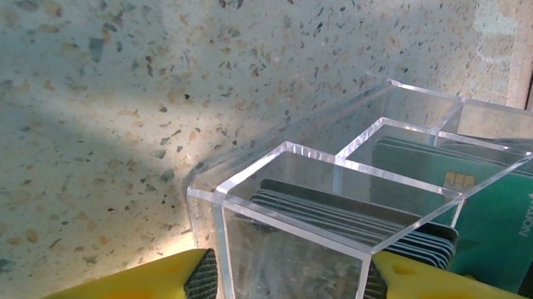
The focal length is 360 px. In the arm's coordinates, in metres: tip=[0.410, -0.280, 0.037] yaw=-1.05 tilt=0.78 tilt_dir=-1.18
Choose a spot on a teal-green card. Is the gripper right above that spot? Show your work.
Teal-green card: at (503, 221)
Going straight down, the gripper lands at: (284, 267)
Gap right in the picture ≈ 0.062 m
Gap up in the picture ≈ -0.003 m
Picture right, in the arm's axes = (cos(yaw), sin(yaw)) = (cos(-1.05), sin(-1.05)) = (0.498, -0.867)
Picture up, in the arm's axes = (-sin(yaw), cos(yaw)) = (0.867, 0.498)
Move = gap right × picture right + gap up × picture up = 0.062 × (0.498, -0.867) + (-0.003) × (0.867, 0.498) = (0.028, -0.055) m
Target = tip + move = (0.410, -0.280) + (0.028, -0.055) = (0.438, -0.335) m
Length of the move = √(0.028² + (-0.055)²) = 0.062 m
Lined up (within 0.02 m)? 0.062 ≥ 0.02, so no
